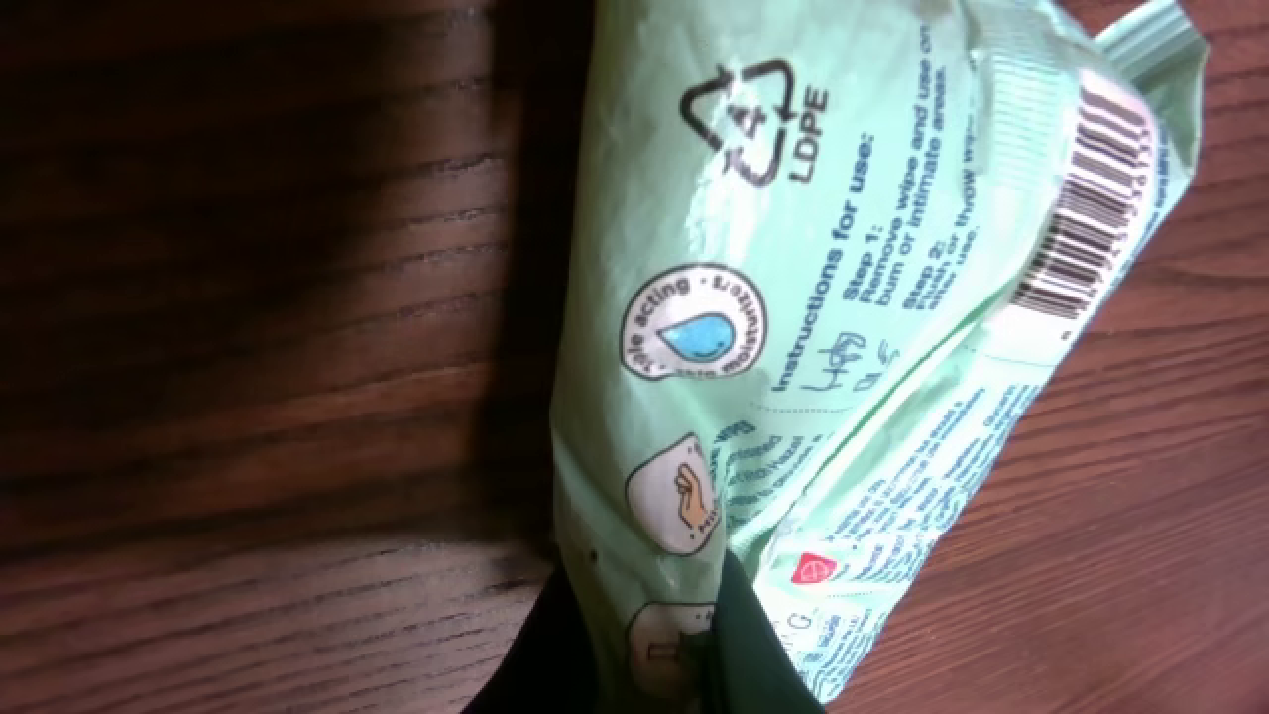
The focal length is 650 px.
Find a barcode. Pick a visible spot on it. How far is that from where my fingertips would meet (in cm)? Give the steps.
Where the fingertips would meet: at (629, 586), depth ≈ 9.5 cm
Barcode: at (1067, 278), depth ≈ 7.7 cm
Ahead = object depth - fingertip depth = 7.7 - 9.5 = -1.8 cm
Right of the fingertips ≈ 5.3 cm
Down from the fingertips ≈ -4.3 cm
Straight-line distance = sqrt(ahead^2 + right^2 + down^2) = sqrt((-1.8)^2 + 5.3^2 + (-4.3)^2) = 7.1 cm
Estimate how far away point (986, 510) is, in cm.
14.7
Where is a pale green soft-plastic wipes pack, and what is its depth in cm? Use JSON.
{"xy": [883, 181], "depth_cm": 6.3}
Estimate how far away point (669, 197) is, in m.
0.057
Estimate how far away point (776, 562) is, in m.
0.090
